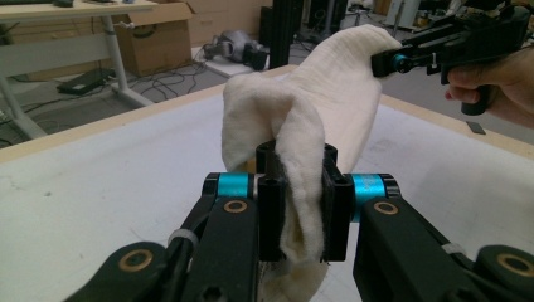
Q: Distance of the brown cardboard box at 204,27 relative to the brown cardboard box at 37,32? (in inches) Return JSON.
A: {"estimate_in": 56.6}
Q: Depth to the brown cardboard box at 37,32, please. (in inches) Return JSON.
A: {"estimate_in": 73.7}
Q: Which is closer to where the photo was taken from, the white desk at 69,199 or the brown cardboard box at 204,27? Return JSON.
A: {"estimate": "white desk"}
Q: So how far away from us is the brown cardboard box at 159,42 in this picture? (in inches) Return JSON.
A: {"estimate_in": 87.0}
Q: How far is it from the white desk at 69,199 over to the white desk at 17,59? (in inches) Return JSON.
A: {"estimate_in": 63.8}
